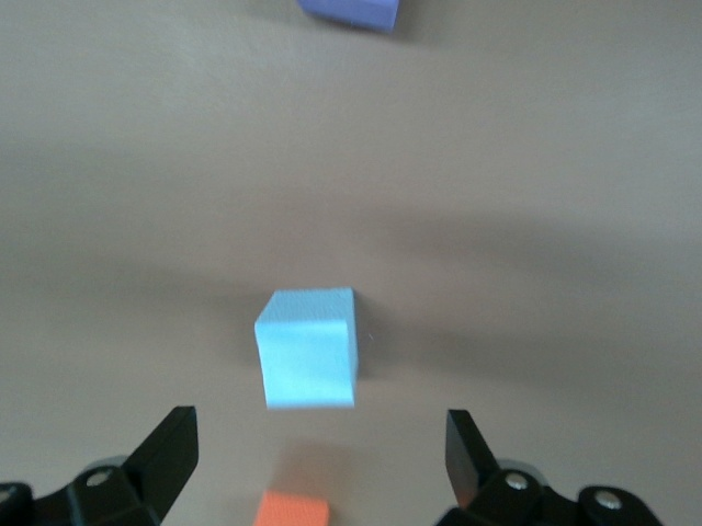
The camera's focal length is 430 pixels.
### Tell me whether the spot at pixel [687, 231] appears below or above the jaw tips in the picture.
above

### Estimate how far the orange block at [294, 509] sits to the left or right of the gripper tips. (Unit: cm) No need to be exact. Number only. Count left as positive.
+4

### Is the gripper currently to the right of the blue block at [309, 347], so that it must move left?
yes

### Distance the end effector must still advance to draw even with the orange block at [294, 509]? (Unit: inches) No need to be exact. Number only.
8

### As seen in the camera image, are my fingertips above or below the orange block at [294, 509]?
above

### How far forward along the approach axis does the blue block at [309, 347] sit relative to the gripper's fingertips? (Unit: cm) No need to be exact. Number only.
9

